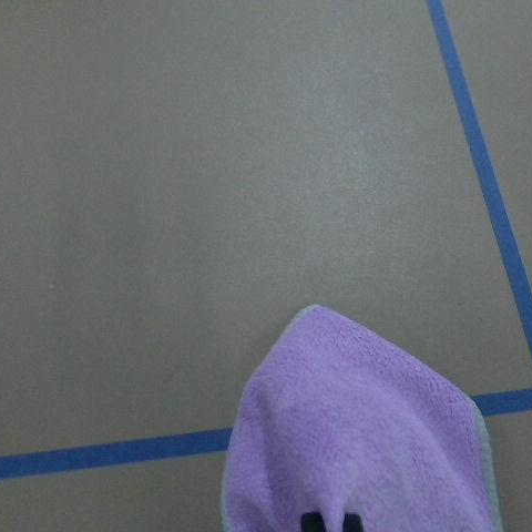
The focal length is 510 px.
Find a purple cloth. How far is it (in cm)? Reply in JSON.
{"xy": [349, 427], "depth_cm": 20.0}
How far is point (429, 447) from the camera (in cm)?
21.5
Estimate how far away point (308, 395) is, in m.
0.213
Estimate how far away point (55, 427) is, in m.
0.249
